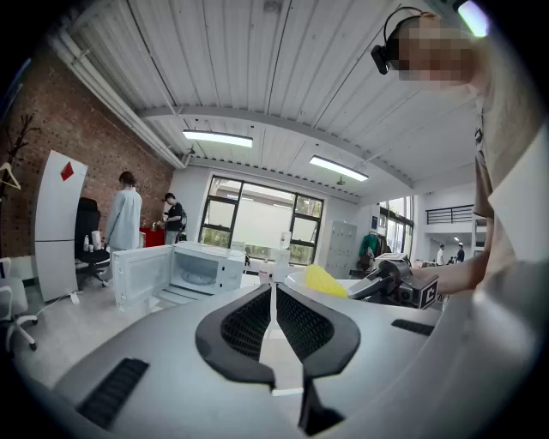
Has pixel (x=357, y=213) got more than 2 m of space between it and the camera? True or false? true
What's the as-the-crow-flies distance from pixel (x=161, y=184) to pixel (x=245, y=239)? about 2.83 m
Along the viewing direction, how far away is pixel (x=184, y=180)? about 3.24 m
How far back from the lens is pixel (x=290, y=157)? about 2.72 m
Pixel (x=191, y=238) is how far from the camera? about 3.21 m
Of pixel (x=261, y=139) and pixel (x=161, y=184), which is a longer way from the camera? pixel (x=161, y=184)
